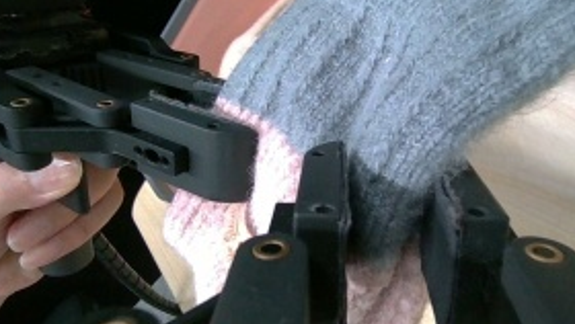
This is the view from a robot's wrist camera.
Estimate how far from the lens the point located at x=477, y=33 is. Answer in inches. Tell me briefly. -> Looks like 3.2 inches.
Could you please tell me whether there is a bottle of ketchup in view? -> No, there isn't.
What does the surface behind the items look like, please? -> It is a pale, wood-coloured surface.
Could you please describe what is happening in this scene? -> A ribbed, knitted item in grey-blue and pink is held among black gripper jaws. On the left, a person's hand is holding another black gripper that reaches toward the fabric. A pale wood-coloured surface is visible behind it.
Say how far the point at x=346, y=42 is from the point at x=514, y=158. Answer in inches. Tell me briefly. -> ~6.2 inches
